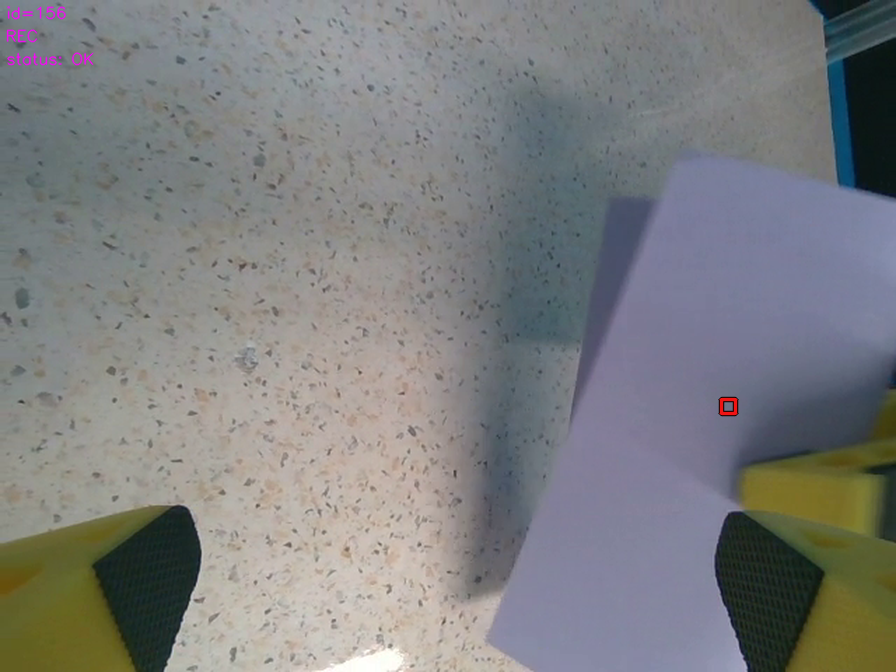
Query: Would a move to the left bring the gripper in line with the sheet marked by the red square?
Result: Nope.
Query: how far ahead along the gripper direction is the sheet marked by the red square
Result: 3.2 in.
